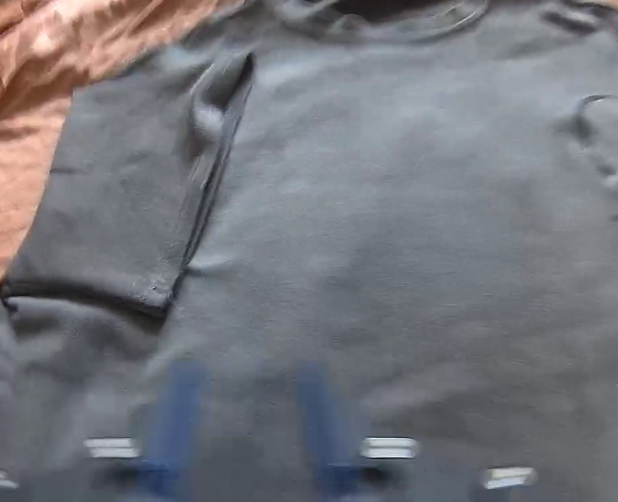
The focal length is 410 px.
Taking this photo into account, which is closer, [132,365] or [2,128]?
[132,365]

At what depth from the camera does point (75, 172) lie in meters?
0.268

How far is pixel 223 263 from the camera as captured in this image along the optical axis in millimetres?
203

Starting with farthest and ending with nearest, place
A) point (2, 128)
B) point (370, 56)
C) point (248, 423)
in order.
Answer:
point (2, 128)
point (370, 56)
point (248, 423)

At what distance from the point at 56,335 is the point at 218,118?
16.6 centimetres

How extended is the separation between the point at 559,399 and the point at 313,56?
0.248m

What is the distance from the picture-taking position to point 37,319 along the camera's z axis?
0.207 meters

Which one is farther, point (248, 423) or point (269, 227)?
point (269, 227)

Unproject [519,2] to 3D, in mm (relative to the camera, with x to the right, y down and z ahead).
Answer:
(168, -190, 253)

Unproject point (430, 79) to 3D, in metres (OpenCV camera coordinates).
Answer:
(0.077, -0.105, 0.237)

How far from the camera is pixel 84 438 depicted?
16.7cm

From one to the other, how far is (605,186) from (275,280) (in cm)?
18.1

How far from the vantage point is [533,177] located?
191mm

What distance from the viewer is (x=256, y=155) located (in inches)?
9.23

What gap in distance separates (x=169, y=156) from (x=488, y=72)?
0.690ft

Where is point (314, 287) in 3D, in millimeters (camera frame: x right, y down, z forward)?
(3, 16, 186)

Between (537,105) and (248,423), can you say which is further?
(537,105)

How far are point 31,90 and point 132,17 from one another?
0.448 feet

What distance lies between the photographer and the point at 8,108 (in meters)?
0.367

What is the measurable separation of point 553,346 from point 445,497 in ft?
0.378

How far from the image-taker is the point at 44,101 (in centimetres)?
35.4

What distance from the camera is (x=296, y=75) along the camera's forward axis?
26.3 cm

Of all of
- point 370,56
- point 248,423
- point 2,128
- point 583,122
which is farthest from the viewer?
point 2,128
